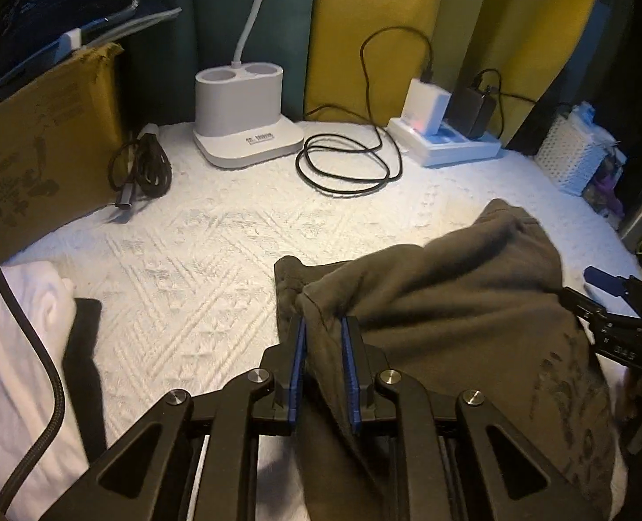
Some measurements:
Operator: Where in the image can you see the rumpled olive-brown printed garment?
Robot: x=448, y=316
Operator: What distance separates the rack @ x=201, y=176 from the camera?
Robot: Not in this picture
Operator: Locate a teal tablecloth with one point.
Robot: Teal tablecloth not found
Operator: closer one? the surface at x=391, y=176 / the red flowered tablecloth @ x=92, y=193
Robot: Not in frame
